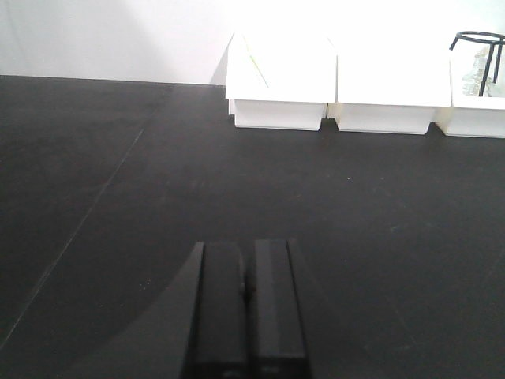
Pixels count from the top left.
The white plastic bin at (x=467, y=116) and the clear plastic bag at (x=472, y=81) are ten centimetres apart.
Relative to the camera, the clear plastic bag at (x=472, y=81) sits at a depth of sixty-two centimetres.
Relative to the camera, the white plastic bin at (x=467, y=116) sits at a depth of fifty-six centimetres.
